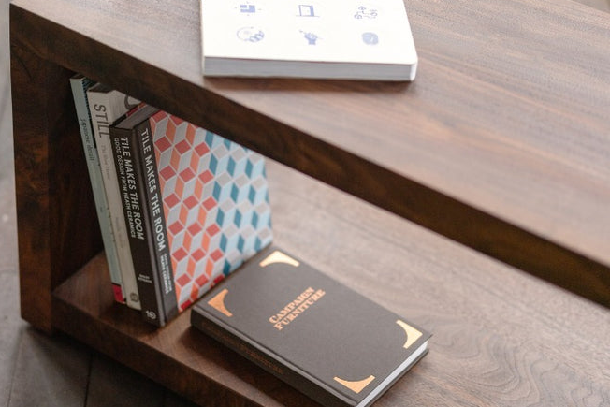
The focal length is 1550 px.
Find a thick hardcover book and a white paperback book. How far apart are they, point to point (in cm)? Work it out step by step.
Thick hardcover book: at (311, 332), depth ≈ 160.8 cm
White paperback book: at (301, 4), depth ≈ 145.6 cm
Difference across the image ≈ 32.1 cm
Depth difference = 160.8 − 145.6 = 15.2 cm
Total distance = √(difference across the image² + depth difference²) = √(32.1² + 15.2²) = 35.5 cm
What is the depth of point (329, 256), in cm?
175.2
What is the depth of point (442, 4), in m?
1.512
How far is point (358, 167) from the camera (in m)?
1.342
